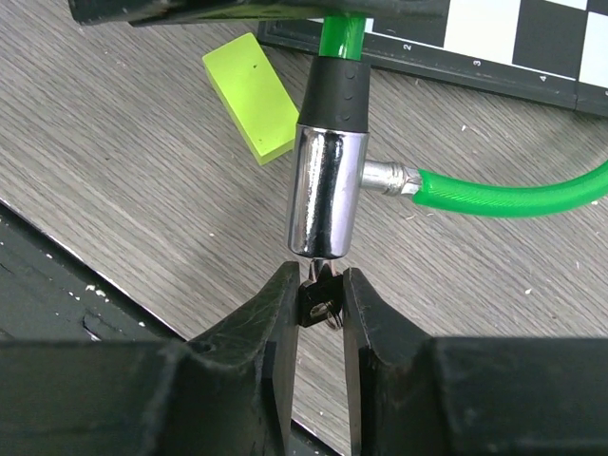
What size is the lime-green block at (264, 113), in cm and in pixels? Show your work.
Physical size ≈ 5.2 cm
Endpoints: (224, 45), (286, 151)
Apparent size = sqrt((286 - 224)^2 + (151 - 45)^2) = 123 px
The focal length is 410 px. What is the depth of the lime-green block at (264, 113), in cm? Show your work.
Distance from the camera = focal length * physical size / apparent size = 410 * 5.2 / 123 = 17.3 cm
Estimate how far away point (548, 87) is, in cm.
20.1
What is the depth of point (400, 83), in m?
0.212
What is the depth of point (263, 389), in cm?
7.1
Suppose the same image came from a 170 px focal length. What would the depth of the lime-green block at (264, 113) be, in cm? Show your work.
Distance from the camera = focal length * physical size / apparent size = 170 * 5.2 / 123 = 7.2 cm
